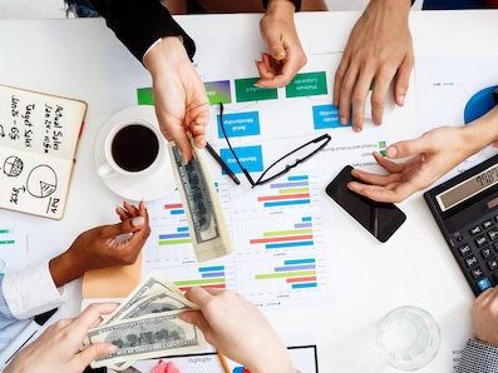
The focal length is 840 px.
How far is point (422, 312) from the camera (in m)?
1.234
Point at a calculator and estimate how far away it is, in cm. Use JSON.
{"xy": [496, 222], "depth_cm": 123.0}
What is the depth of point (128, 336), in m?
1.164
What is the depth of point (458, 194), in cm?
123.7
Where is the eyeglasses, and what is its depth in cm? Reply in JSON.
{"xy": [280, 162], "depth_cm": 124.1}
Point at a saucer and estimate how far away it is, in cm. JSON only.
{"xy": [137, 183], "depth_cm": 121.7}
